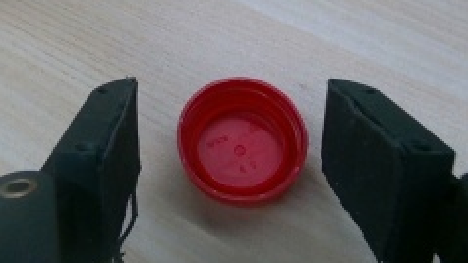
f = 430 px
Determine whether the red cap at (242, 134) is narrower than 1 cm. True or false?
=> false
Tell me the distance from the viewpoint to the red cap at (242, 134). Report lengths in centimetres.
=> I'd estimate 11.7 cm.
